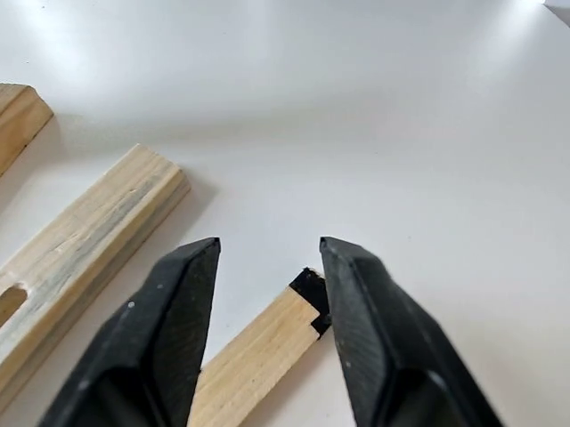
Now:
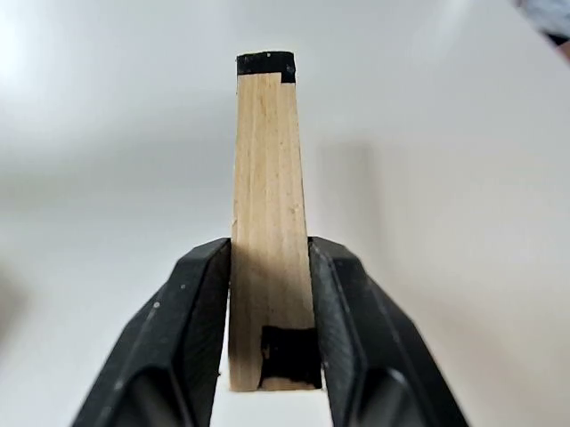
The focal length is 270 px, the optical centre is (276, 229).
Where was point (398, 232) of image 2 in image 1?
[485, 176]
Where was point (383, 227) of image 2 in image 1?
[472, 171]
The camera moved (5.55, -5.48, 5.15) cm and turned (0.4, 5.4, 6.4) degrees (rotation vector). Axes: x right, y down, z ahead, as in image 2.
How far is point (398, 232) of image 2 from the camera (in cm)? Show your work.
Same point in image 1: (485, 176)
Lens distortion: small
Corrected for the turn = (485, 176) rotated by (-0.4, -5.4, -6.4) degrees = (440, 161)
Parallax in y = 161 - 232 = -71 px
Pixels from centre = 161 - 229 = -68 px
Depth = (focal length * move down - pixels from centre * move ahead) / parallax = (270 * (-5.48) - (-68) * 5.15) / (-71) = (-1479.6 - (-350.2)) / (-71) = -1129.4 / (-71) = 15.9 cm
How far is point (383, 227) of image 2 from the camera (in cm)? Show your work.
Same point in image 1: (472, 171)
Lens distortion: small
Corrected for the turn = (472, 171) rotated by (-0.4, -5.4, -6.4) degrees = (428, 158)
Parallax in y = 158 - 227 = -69 px
Pixels from centre = 158 - 229 = -71 px
Depth = (focal length * move down - pixels from centre * move ahead) / parallax = (270 * (-5.48) - (-71) * 5.15) / (-69) = (-1479.6 - (-365.65)) / (-69) = -1113.95 / (-69) = 16.1 cm
